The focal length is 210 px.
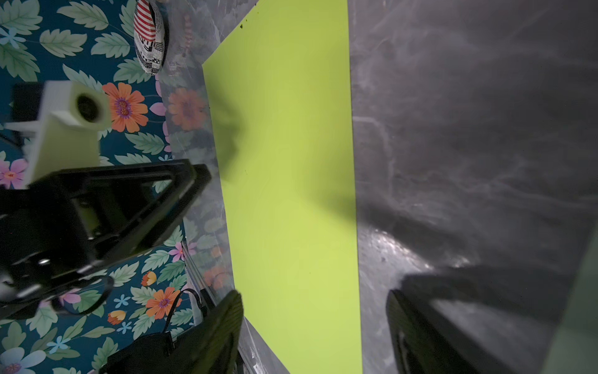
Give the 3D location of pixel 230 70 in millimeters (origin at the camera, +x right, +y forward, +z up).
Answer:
(-70, 188, 94)

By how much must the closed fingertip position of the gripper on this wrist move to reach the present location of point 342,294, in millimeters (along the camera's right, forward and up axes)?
(19, 30, -12)

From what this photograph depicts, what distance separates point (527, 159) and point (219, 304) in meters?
0.110

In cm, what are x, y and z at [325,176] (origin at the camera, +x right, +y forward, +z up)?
(0.9, 12.0, 0.3)

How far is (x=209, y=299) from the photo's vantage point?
0.409 metres

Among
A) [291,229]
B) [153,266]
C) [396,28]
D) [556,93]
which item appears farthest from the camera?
[153,266]

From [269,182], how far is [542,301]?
14.8 centimetres

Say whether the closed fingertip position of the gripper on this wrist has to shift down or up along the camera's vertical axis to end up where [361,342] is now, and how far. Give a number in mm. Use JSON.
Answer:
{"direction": "down", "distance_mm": 35}

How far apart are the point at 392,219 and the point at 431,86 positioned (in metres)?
0.052

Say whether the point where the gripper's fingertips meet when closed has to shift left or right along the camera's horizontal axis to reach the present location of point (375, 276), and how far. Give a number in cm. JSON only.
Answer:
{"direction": "right", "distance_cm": 3.3}

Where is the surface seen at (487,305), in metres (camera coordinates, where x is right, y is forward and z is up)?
(0.063, 0.074, -0.040)

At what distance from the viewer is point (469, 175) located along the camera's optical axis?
72 millimetres

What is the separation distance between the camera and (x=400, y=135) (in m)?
0.087

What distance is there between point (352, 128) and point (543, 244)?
75 mm

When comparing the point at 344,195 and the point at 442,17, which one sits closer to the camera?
the point at 442,17

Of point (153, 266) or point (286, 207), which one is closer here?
point (286, 207)

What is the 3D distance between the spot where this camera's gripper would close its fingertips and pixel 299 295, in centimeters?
7.2

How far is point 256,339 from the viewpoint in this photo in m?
0.249

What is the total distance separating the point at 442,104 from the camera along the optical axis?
7.4 cm

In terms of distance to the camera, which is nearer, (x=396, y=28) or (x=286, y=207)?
(x=396, y=28)

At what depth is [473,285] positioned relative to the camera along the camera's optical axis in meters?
0.076

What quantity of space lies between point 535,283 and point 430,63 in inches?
2.91

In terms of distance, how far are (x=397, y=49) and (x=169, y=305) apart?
0.839 metres

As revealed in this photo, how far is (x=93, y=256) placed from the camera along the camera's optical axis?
125mm

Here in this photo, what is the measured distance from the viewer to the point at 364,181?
102 mm

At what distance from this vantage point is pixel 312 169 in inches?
4.96

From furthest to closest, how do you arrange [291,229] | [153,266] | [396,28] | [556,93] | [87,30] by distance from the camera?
[153,266] > [87,30] > [291,229] > [396,28] > [556,93]
